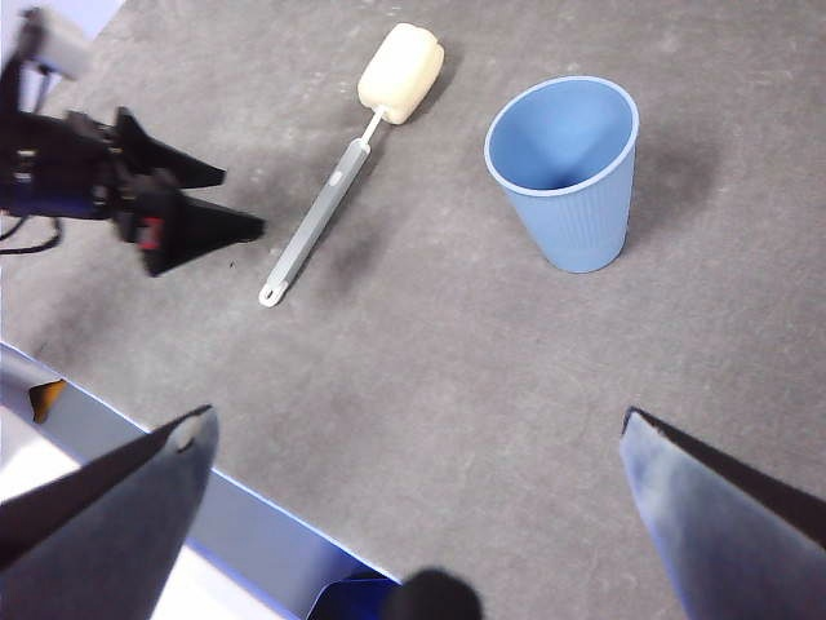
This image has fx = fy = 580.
How much must you move, and which ways, to put your fingers on the cup (cm)?
Estimate: 8.7 cm to the right, 3.7 cm up and 26.2 cm forward.
Where's the sponge located at column 405, row 65 relative to the claw, left or right?
My answer: left.
Need depth of the sponge located at column 405, row 65 from the camera. [cm]
Close to 48.5 cm.
